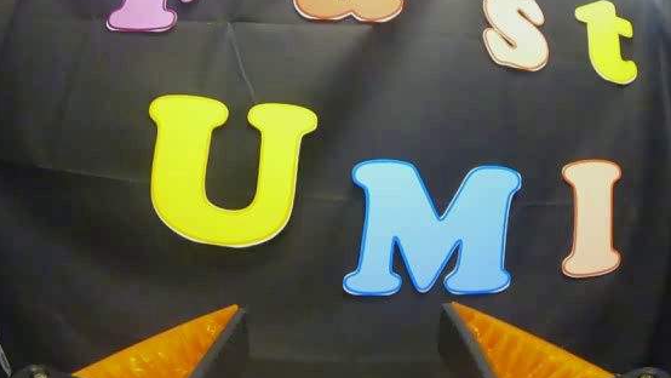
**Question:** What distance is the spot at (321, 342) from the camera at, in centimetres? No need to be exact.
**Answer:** 68cm

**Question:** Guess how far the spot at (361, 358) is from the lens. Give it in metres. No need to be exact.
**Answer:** 0.68m

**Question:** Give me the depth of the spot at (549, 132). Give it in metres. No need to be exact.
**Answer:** 0.72m

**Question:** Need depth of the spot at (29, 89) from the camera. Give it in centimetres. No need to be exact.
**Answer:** 67cm

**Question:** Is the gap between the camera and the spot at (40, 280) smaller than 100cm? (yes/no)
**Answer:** yes

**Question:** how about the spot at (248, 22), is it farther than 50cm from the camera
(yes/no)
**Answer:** yes

